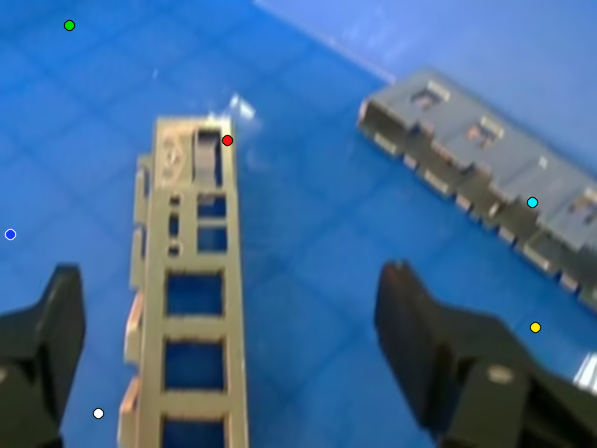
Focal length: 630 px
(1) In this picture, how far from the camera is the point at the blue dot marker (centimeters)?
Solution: approximately 19.3 cm
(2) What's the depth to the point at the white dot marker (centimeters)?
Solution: approximately 16.2 cm
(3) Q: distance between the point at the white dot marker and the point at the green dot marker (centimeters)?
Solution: approximately 17.3 cm
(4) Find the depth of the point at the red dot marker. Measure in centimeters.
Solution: approximately 20.6 cm
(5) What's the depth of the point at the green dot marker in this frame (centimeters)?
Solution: approximately 26.0 cm
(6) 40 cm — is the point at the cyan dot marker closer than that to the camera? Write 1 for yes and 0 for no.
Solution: 1
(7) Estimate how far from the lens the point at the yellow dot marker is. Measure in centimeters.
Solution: approximately 20.0 cm
